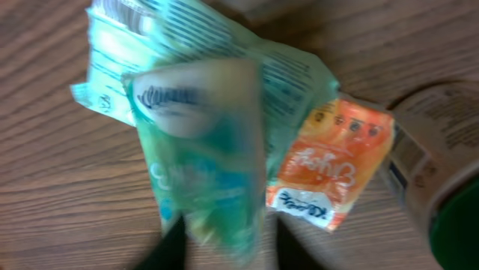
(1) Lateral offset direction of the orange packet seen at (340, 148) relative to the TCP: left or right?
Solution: Right
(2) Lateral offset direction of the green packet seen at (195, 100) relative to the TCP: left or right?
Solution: Left
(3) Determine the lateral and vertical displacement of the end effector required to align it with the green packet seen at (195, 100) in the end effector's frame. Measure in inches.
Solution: Left 0.5 in, then up 1.9 in
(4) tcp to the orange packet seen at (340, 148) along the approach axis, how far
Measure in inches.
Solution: 1.2 in
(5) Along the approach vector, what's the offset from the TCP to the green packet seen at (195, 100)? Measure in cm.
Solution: 0.7 cm
